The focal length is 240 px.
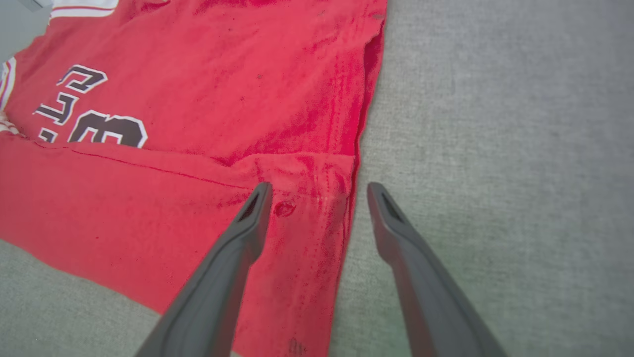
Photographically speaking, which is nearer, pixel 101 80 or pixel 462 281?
pixel 462 281

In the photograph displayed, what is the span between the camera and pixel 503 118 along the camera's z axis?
0.118 metres

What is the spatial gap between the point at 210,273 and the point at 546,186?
0.450 ft

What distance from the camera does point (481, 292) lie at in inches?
3.73

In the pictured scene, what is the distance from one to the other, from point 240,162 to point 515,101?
14.7 cm

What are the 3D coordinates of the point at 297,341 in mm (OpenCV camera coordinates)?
(-8, 70, 101)

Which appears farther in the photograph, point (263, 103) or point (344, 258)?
point (263, 103)

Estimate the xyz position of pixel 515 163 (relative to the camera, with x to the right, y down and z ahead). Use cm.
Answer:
(9.2, -0.6, 10.8)

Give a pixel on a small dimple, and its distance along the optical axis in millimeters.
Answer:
(284,208), 120 millimeters

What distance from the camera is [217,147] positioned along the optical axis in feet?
0.466

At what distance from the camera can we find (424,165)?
0.116 metres

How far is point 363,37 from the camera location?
0.488 feet

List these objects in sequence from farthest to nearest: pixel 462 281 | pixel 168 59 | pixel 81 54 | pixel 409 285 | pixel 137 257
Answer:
pixel 81 54 > pixel 168 59 > pixel 137 257 > pixel 462 281 > pixel 409 285

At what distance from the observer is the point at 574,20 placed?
13.4 cm

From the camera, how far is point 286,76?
0.155m

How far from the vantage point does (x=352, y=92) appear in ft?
0.437

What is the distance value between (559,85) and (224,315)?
18.1 centimetres

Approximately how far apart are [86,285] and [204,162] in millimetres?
103
